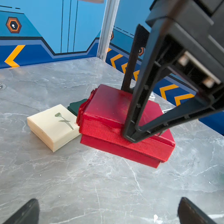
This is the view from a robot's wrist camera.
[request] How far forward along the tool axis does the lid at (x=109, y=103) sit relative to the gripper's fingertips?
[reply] 7.6 cm
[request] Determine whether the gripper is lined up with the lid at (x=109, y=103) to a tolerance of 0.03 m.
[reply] no
